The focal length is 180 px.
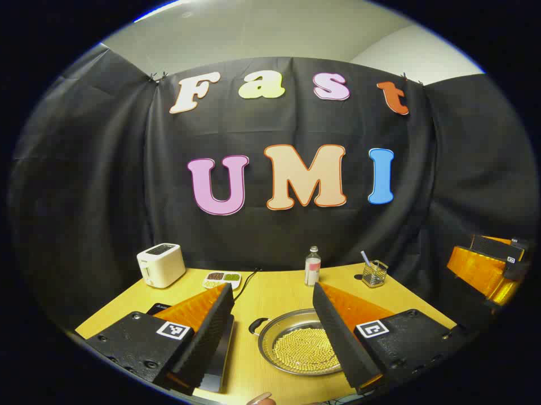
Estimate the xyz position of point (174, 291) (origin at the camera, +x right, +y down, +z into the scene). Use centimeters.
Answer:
(-37.2, 38.4, 54.3)

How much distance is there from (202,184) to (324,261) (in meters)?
0.697

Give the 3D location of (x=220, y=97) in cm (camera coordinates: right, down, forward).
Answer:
(-25.3, -60.2, 73.4)

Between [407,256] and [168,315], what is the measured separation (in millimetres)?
1017

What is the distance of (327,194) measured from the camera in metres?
0.725

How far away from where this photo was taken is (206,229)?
80.6 cm

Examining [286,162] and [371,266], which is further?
[286,162]

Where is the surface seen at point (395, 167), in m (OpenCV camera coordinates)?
(0.584, -0.192, 0.686)

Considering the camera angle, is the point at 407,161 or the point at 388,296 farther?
the point at 407,161

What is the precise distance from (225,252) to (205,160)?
0.503 m

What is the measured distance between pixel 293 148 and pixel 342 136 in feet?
0.755

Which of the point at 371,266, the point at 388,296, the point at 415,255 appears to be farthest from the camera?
the point at 415,255

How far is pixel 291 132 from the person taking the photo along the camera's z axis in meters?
0.711

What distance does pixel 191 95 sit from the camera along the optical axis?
2.431ft

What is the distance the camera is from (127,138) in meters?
0.668

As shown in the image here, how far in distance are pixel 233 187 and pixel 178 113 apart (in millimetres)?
567

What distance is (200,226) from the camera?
2.648 feet

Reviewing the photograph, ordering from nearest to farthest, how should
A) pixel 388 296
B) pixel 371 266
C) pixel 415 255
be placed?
pixel 388 296
pixel 371 266
pixel 415 255

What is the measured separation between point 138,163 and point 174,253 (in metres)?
0.587

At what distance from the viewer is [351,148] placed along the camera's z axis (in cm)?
70.1

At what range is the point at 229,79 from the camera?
72.0 cm

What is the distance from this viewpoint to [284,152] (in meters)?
0.719

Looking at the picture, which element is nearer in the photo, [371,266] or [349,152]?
[371,266]
